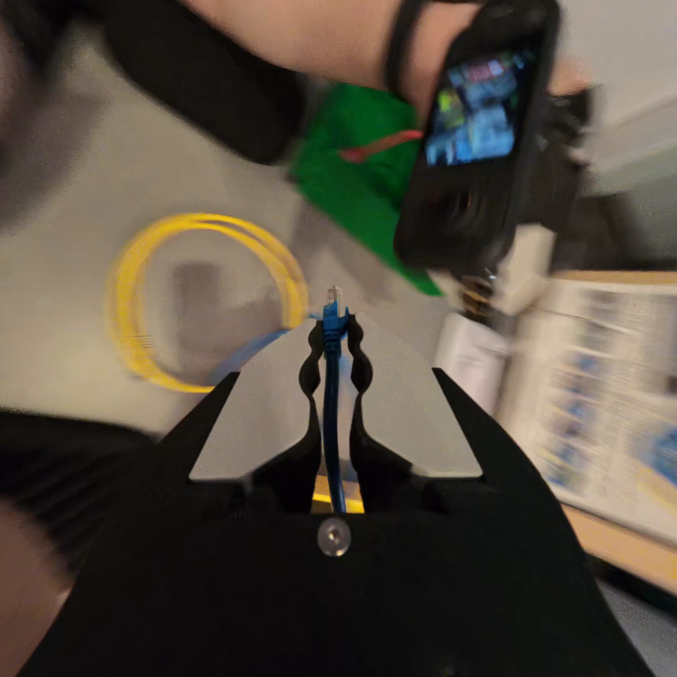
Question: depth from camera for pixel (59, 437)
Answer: 21.7 centimetres

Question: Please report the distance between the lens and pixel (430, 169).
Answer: 10.7 centimetres

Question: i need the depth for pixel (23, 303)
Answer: 21.8 centimetres

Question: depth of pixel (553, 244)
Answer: 17.3 centimetres

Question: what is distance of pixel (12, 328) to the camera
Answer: 21.5 centimetres

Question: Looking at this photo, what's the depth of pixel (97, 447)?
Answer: 23.0 centimetres

